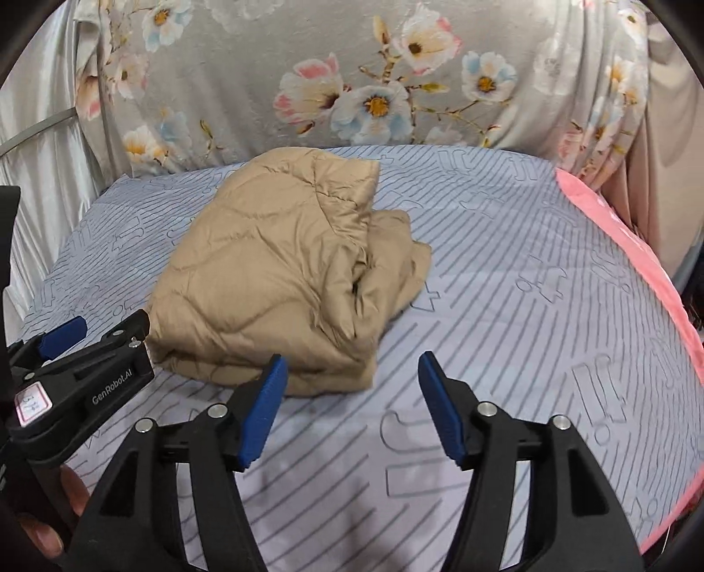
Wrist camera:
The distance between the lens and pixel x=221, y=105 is 534 mm.
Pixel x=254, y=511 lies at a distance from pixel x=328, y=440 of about 93 mm.
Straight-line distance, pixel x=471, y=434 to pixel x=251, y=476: 197 mm.
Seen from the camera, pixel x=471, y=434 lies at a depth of 66 mm.
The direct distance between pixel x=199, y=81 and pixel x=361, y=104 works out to 437 mm.
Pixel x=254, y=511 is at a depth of 150 mm.
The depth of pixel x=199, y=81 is 466 mm.
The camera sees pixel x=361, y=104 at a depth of 570 mm.
